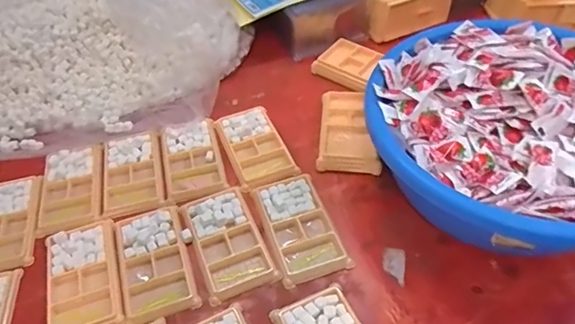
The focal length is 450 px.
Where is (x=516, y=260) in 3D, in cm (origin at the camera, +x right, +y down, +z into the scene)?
(24.8, 10.7, 50.9)

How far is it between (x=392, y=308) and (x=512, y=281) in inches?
5.31

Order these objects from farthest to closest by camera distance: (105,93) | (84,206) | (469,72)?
(105,93) > (84,206) > (469,72)

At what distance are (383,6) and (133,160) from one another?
1.500 feet

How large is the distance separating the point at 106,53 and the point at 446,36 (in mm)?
538

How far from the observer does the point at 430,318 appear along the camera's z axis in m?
0.468

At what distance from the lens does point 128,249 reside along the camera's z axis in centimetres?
51.9

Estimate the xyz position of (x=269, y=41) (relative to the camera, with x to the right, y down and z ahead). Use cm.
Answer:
(-3.6, -24.2, 89.7)

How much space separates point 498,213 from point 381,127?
14.3 cm

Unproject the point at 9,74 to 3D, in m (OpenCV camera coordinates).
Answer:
(-0.434, -0.137, 0.673)

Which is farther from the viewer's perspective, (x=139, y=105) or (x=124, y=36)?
(x=124, y=36)

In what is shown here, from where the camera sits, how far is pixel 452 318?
18.49 inches

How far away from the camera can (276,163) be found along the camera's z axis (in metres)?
0.602

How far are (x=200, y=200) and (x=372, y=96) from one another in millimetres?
244

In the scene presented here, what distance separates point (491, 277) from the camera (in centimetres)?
50.2

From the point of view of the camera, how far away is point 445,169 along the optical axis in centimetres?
46.9

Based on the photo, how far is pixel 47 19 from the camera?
2.539 ft

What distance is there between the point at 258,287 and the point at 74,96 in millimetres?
440

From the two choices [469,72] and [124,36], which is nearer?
[469,72]

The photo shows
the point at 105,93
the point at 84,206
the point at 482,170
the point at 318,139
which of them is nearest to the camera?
the point at 482,170

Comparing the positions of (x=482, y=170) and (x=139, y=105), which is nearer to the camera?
(x=482, y=170)

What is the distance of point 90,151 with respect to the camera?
631 mm

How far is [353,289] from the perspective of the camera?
490mm
